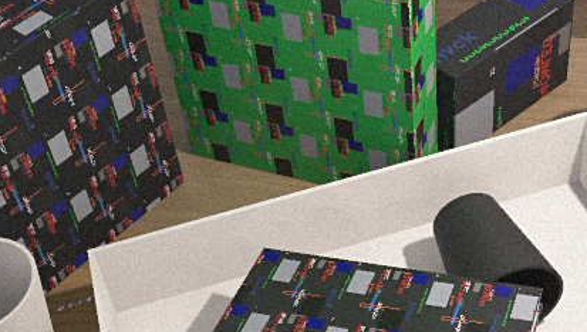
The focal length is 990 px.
Q: Could you work out the distance between the surface at <464, 134> and the box at <501, 60>?
A: ~7.0 cm
Q: Could you work out the distance between the surface at <13, 151> and the cup at <492, 247>?
A: ~34.6 cm
Q: Could you work out the distance between the surface at <186, 305> and the surface at <53, 136>?
A: ~16.6 cm
Q: Could you work out the distance between the surface at <67, 129> and the surface at <360, 213>?
A: ~23.3 cm
Q: From the camera, how far is the cup at <492, 247>?
A: Close to 68.7 cm.
